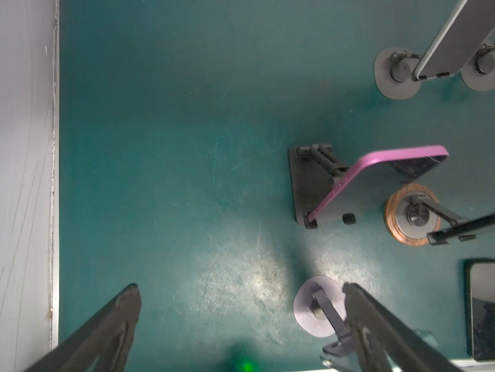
Prompt: whats the distance to the pink phone at (382, 180) from the gripper fingers
Measure in centimetres. Tell me briefly.
Response: Close to 16.3 cm.

